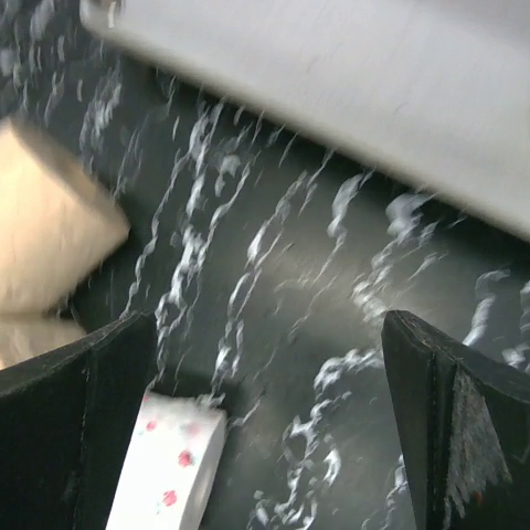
Prompt: Which is nearer to bumping into the bottom border of the picture: the tan roll near <28, 223> or the white roll near <175, 452>?
Response: the white roll

Prompt: Suppose you stand behind the camera facing the same way. Which shoulder, right or left, is the white roll near <175, 452> closer to?
Response: left

Prompt: Pushing the white roll near <175, 452> over toward the tan roll near <28, 223>: right or left, camera view?
Response: left

Prompt: If this photo were flipped top-to-bottom, on which side of centre would the tan roll near <28, 223> be: right or left?
Response: left

